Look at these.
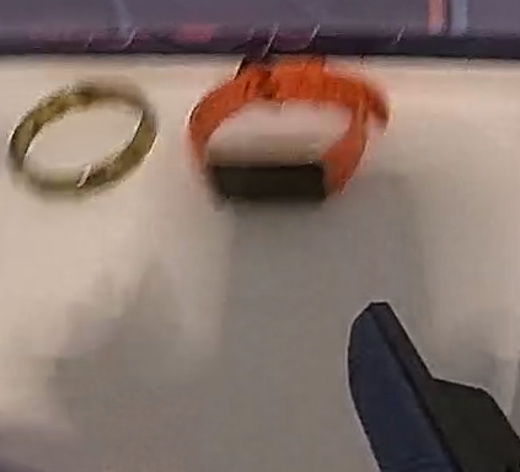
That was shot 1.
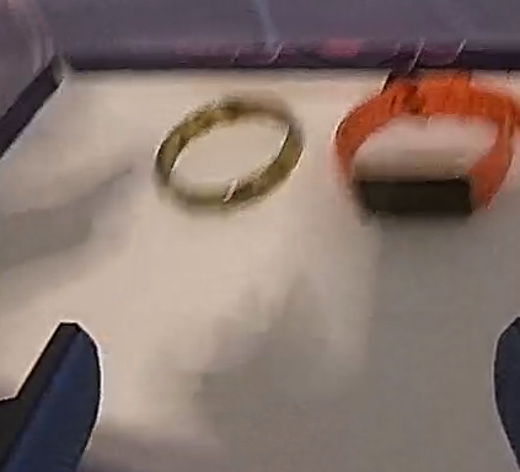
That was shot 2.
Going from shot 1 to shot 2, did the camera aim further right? no
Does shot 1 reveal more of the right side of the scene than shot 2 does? yes
